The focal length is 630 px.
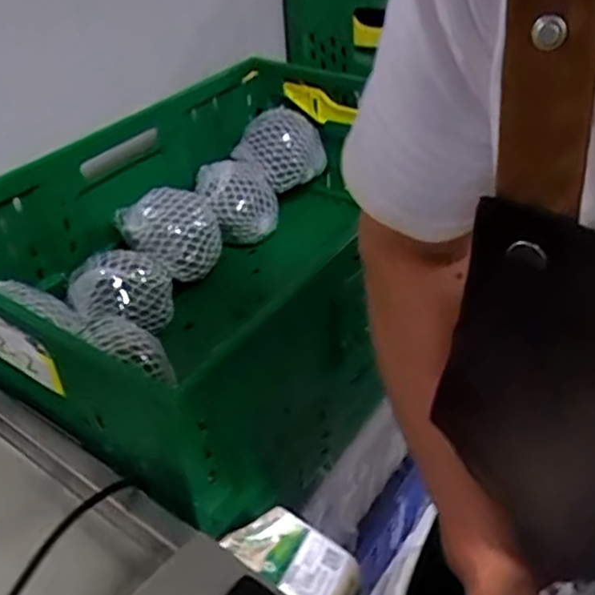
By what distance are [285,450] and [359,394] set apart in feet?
0.52

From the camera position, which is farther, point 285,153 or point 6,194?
point 285,153

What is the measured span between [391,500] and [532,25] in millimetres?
1011

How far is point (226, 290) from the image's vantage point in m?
0.86

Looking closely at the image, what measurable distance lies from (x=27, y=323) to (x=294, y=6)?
785 millimetres

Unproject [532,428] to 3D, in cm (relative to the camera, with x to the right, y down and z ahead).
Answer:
(9.3, 5.2, 25.2)

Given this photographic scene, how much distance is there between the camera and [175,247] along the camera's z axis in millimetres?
799

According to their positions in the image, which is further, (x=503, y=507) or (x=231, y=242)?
(x=231, y=242)

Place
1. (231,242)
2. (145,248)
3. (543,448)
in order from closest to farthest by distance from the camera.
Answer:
(543,448) → (145,248) → (231,242)

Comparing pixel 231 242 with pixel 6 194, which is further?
pixel 231 242

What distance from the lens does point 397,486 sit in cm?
111.9

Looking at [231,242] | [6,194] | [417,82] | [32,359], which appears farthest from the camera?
[231,242]

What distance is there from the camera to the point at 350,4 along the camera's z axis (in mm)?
1050

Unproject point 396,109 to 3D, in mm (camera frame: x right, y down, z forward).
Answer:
(48, -92, 308)

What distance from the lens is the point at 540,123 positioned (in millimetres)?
214

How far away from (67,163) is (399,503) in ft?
2.61

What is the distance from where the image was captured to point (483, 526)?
34.4cm

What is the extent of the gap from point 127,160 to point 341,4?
1.575ft

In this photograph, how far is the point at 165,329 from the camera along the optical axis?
0.78m

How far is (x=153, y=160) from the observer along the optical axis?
0.87 metres

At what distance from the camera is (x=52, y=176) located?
735 mm

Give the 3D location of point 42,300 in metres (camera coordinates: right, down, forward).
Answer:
(-0.281, 0.004, 0.696)

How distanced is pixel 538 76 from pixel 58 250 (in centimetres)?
70.0
